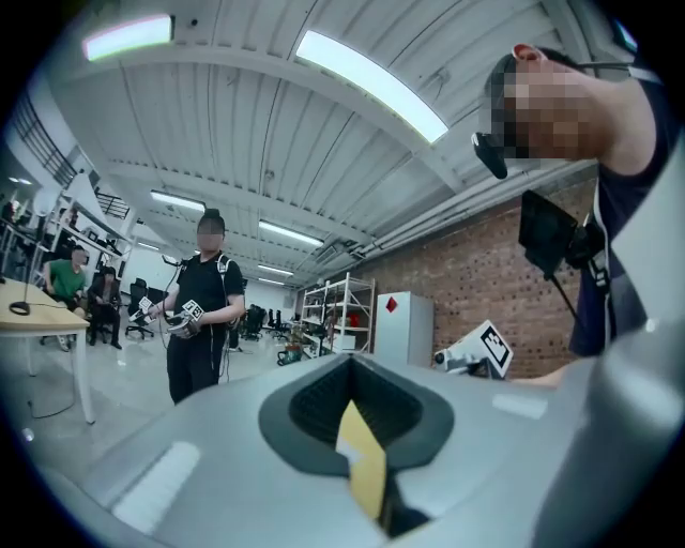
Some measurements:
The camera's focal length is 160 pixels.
Check whether the distance from the camera to point x=265, y=307 is below 900 centimeters.
[a] No [b] Yes
b
Point x=301, y=196 and point x=232, y=243: which of them is farther from the lens?
[a] point x=301, y=196 [b] point x=232, y=243
b
Of point x=415, y=239 and point x=456, y=331, which lies nearer to the camera?
[a] point x=456, y=331 [b] point x=415, y=239
a
